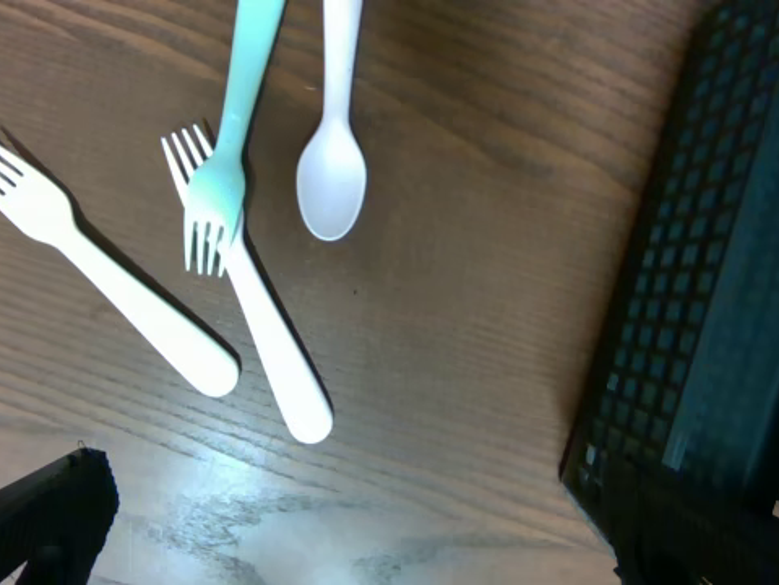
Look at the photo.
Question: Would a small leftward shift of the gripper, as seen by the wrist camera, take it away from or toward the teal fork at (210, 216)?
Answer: toward

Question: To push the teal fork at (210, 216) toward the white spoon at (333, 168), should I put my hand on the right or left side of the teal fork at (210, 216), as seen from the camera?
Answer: left

